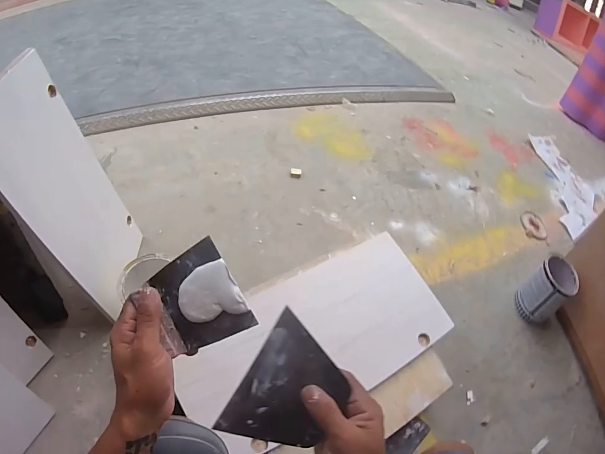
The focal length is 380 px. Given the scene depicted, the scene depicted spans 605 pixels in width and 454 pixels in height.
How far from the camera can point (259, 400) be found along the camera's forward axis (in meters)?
0.338

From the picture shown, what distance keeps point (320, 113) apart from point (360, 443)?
157.3cm

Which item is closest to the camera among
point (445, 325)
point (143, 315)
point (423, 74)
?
point (143, 315)

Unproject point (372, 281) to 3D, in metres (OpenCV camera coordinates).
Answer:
(0.172, 0.129, 0.916)

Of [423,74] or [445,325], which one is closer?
[445,325]

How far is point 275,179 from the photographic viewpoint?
137.2cm

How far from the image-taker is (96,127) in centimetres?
144.3

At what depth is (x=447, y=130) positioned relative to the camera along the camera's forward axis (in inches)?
72.50

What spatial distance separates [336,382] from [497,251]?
4.009 ft

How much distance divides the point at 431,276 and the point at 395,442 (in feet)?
1.817

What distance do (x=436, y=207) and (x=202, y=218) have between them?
34.60 inches

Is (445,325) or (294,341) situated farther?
(445,325)

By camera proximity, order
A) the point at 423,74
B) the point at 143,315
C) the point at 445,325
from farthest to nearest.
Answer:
the point at 423,74
the point at 445,325
the point at 143,315

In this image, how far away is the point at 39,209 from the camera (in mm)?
630

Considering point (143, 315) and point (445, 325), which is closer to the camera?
point (143, 315)

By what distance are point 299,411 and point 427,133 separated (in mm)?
1687

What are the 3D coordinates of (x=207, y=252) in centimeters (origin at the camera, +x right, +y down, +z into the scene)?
(-9.1, 2.4, 35.9)

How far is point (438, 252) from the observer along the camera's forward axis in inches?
50.25

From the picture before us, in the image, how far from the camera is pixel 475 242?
4.388 ft

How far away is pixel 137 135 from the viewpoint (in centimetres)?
145.4

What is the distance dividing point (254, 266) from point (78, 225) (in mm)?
447

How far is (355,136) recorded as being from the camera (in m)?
1.651

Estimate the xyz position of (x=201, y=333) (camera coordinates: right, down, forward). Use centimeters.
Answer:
(-9.6, 10.3, 35.2)
